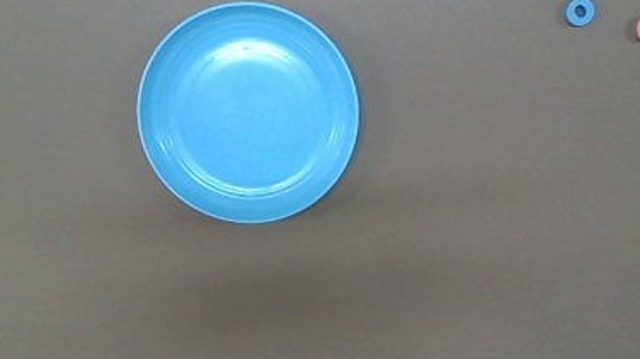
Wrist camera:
Measured across, the blue plate @ (249, 111) comes to 19.8 cm.
The estimated depth of the blue plate @ (249, 111) from the camera is 60.1 cm.
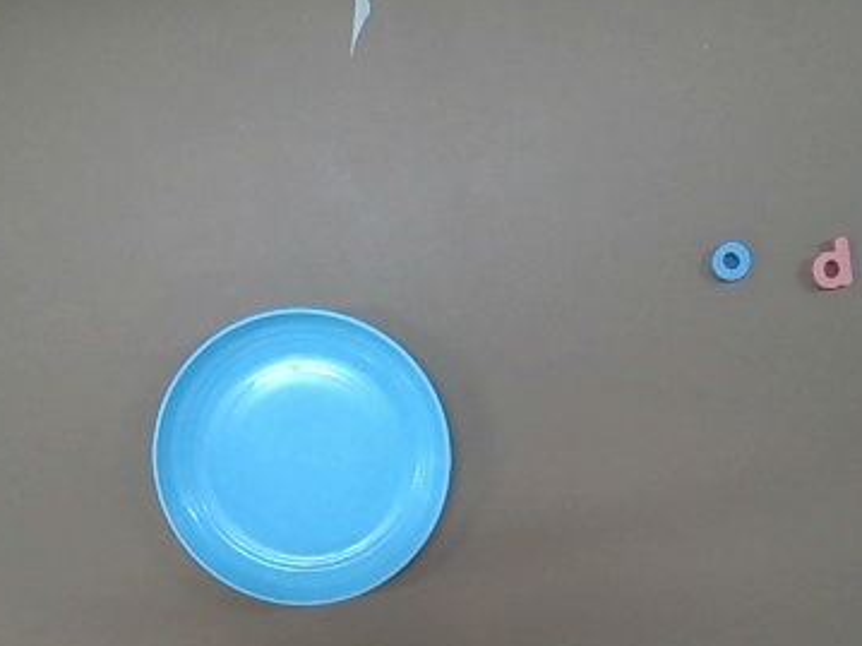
The estimated depth of the blue plate @ (303, 455) from the camera is 63.0 cm.
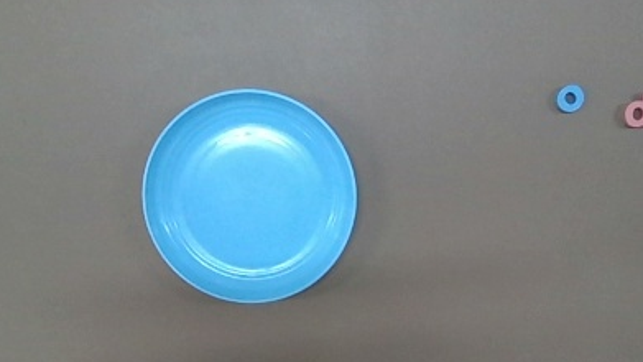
The estimated depth of the blue plate @ (250, 194) from the camera is 60.1 cm.
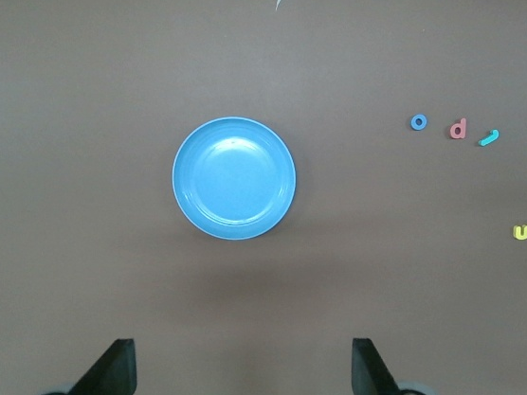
The estimated depth of the round medium-blue plate @ (234, 177) from the camera is 60.2 cm.
